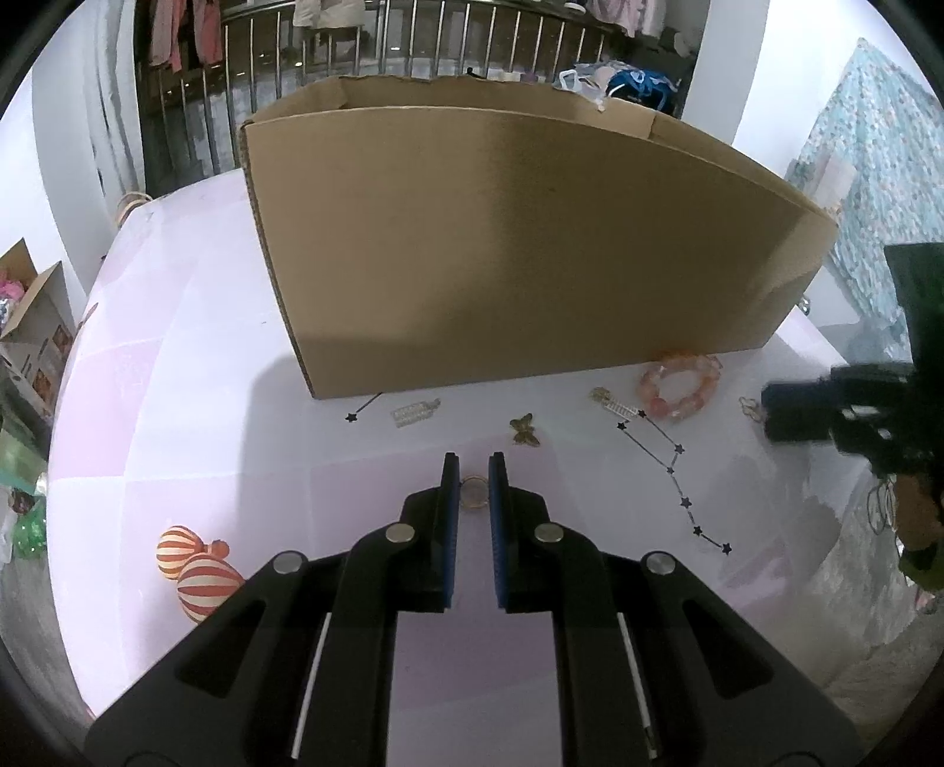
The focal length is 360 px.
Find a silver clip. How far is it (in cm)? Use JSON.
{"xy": [415, 412], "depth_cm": 15.2}
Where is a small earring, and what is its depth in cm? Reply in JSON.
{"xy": [750, 406], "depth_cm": 17.5}
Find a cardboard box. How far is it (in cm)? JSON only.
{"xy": [531, 259], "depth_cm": 11.4}
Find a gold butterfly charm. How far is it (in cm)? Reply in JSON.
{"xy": [524, 428], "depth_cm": 15.2}
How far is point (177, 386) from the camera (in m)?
0.142
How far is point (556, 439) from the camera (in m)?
0.150
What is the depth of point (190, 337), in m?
0.164
